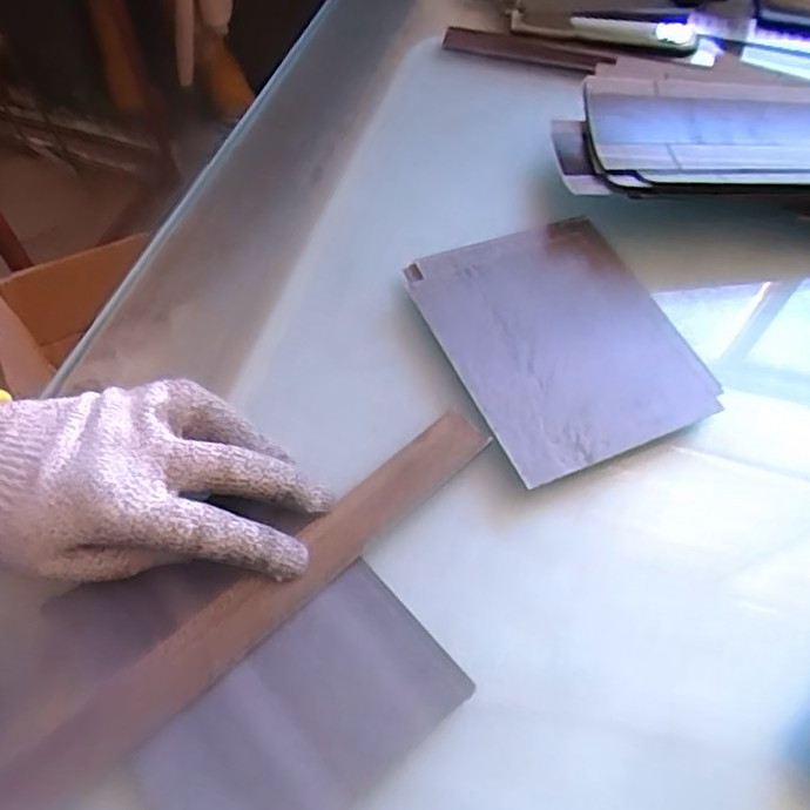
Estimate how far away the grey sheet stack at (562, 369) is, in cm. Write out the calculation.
Opposite edges: (501, 236), (631, 450)
Actual span ≈ 14.4 cm
Span in pixels = √((631 − 501)² + (450 − 236)²) = 250 px
Focal length ≈ 670 px
Depth = focal length × actual span / span in pixels = 670 × 14.4 / 250 = 38.6 cm
